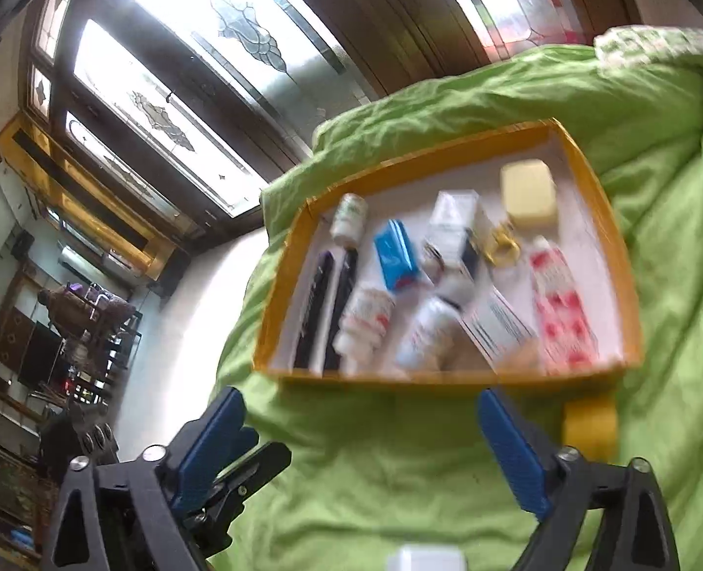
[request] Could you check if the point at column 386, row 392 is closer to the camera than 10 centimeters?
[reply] no
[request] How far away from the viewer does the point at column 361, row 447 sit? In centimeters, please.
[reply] About 22.0 centimeters.
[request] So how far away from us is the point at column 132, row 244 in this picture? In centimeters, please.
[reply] Its depth is about 229.7 centimeters.
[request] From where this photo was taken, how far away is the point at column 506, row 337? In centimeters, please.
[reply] The camera is 16.4 centimeters from the point at column 506, row 337.
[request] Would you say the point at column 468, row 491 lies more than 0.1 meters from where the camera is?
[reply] yes
